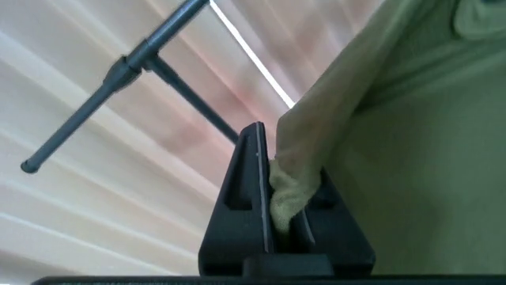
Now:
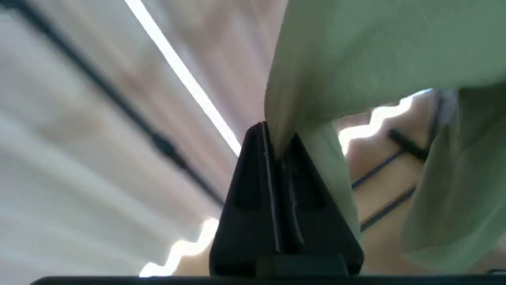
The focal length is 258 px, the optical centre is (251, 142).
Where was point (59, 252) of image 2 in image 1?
[177, 236]
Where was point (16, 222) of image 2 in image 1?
[149, 210]
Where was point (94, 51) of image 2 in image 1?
[202, 77]
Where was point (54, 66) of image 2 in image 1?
[174, 92]
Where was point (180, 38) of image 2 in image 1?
[273, 56]
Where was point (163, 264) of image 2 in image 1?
hidden
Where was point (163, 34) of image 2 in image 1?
[257, 55]
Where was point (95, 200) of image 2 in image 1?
[202, 198]
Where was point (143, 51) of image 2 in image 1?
[241, 72]
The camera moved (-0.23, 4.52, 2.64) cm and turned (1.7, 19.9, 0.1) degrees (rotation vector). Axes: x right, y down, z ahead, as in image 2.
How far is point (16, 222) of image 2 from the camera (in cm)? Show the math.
In image 1: (149, 210)
Lens distortion: small
Without the rotation = (149, 210) rotated by (-1.7, -19.9, -0.1) degrees = (21, 236)
Parallax in y = 236 − 222 = 14 px
Pixels from centre = 236 − 142 = 94 px
Depth = (focal length × move down − pixels from centre × move ahead) / parallax = (258 × 4.52 − 94 × 2.64) / 14 = (1166.16 − 248.16) / 14 = 918 / 14 = 65.6 cm
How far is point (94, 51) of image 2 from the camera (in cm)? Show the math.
In image 1: (202, 77)
Lens distortion: small
Without the rotation = (202, 77) rotated by (-1.7, -19.9, -0.1) degrees = (99, 77)
Parallax in y = 77 − 51 = 26 px
Pixels from centre = 77 − 142 = -65 px
Depth = (focal length × move down − pixels from centre × move ahead) / parallax = (258 × 4.52 − (-65) × 2.64) / 26 = (1166.16 − (-171.6)) / 26 = 1337.76 / 26 = 51.5 cm
